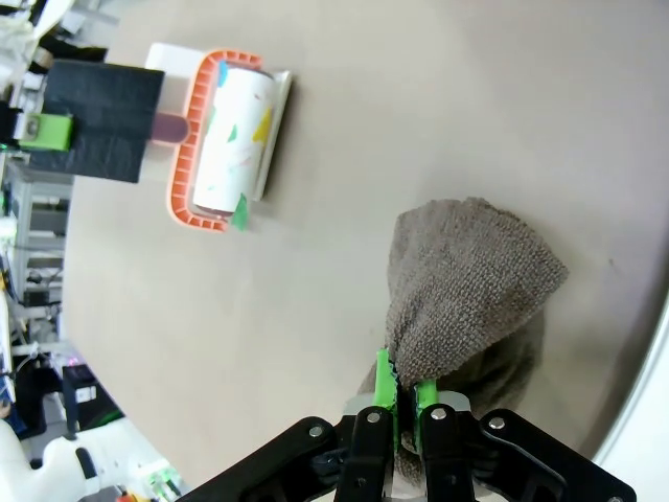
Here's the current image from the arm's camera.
As for the spot at pixel (174, 432) and the spot at pixel (574, 198), the farther away is the spot at pixel (174, 432).
The depth of the spot at pixel (546, 187) is 7.3 in.
The camera sees the spot at pixel (114, 289) at a depth of 17.6 in.
